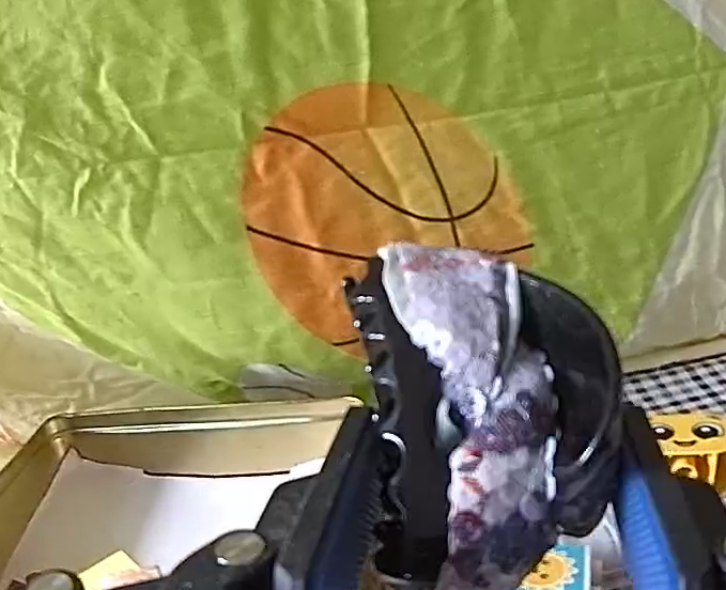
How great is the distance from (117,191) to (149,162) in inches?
0.88

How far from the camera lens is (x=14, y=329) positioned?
0.35m

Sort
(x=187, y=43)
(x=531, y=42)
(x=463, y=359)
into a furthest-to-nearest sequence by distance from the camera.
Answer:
(x=531, y=42), (x=187, y=43), (x=463, y=359)

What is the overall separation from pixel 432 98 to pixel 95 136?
0.566 feet

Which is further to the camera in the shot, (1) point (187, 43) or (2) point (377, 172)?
(2) point (377, 172)

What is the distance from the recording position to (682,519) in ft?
0.25

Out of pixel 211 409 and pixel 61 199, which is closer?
pixel 61 199

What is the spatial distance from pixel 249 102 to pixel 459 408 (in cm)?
24.5

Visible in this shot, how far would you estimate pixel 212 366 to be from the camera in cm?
36.1

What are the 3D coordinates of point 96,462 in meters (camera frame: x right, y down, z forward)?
(-0.163, 0.100, 0.362)

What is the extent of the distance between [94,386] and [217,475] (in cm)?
9.4

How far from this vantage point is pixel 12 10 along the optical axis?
275mm

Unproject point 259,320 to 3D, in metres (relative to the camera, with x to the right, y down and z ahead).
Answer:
(-0.055, 0.013, 0.340)

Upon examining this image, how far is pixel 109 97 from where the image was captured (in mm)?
297

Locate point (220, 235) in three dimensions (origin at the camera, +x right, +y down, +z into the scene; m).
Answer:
(-0.072, -0.029, 0.324)

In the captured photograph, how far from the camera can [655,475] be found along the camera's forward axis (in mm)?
89

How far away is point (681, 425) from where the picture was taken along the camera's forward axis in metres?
0.30

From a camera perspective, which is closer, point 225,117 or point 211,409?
point 225,117

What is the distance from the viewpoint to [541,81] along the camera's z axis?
1.068ft

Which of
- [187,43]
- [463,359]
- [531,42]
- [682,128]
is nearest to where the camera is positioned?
[463,359]

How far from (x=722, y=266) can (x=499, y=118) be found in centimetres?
18.4

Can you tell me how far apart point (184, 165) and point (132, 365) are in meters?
0.12

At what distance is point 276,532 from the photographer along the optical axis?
0.09 metres
